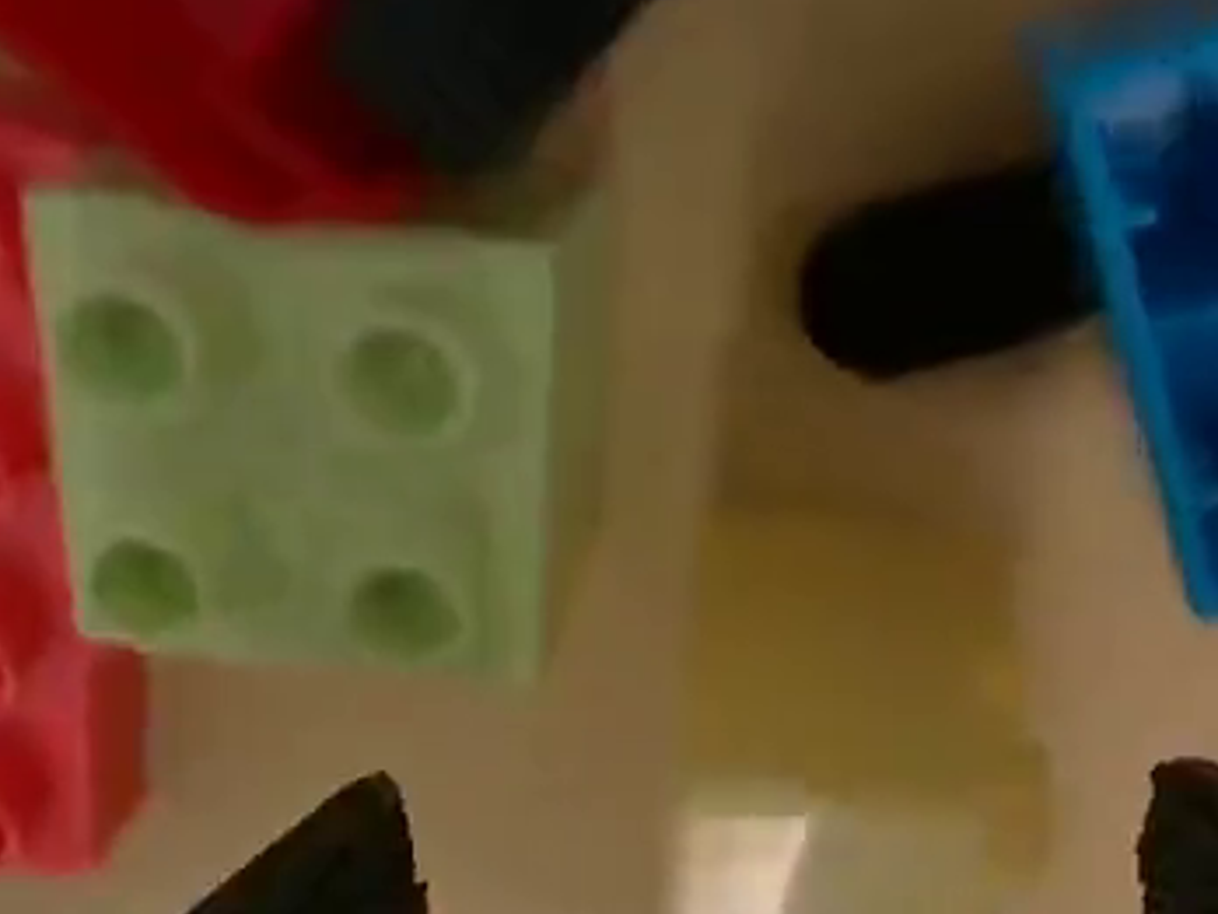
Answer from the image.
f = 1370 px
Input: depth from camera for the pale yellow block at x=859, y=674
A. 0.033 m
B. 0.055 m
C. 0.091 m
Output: C. 0.091 m
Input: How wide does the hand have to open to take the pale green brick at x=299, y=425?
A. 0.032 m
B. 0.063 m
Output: A. 0.032 m
